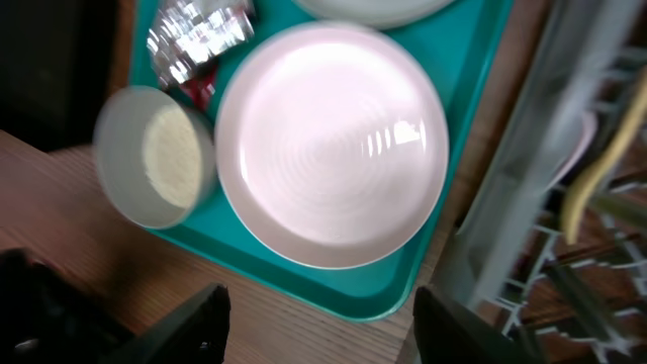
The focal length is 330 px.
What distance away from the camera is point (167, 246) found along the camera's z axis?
1.159ft

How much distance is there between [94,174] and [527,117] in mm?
425

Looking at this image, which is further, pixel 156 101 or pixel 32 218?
pixel 32 218

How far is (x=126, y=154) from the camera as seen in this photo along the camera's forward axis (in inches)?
12.61

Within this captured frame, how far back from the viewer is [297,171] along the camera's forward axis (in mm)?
280

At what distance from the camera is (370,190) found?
0.26 meters

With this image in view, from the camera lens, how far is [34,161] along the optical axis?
0.41m

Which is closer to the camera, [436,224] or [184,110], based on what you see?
[436,224]

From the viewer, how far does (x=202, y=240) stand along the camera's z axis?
0.33 metres

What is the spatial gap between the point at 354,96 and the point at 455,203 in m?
0.11

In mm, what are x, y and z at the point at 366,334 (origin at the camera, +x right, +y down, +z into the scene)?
(40, 134, 287)

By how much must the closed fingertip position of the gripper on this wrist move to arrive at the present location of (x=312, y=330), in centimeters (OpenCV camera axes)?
(-0.7, 10.4, 21.0)

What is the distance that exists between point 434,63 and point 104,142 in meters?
0.29

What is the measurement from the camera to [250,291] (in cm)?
32.4

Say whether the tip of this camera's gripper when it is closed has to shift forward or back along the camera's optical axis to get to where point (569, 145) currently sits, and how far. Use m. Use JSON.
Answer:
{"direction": "forward", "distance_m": 0.037}

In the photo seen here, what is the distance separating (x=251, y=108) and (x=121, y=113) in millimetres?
127

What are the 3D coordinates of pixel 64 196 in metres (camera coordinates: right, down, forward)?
(-0.317, 0.019, 0.402)

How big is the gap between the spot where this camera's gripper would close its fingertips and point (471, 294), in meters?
0.10

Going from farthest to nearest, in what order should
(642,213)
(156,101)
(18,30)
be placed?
(18,30) → (156,101) → (642,213)

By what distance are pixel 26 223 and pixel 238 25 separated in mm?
421

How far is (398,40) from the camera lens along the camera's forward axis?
240 mm

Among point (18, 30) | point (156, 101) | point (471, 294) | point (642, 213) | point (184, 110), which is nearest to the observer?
point (471, 294)

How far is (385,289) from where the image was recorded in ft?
0.89

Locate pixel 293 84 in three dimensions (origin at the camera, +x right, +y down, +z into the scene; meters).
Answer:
(-0.021, -0.077, 0.263)

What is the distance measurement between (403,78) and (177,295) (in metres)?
0.32

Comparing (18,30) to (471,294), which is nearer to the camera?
(471,294)

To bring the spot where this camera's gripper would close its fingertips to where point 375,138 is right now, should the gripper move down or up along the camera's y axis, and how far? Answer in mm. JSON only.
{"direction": "up", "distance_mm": 68}
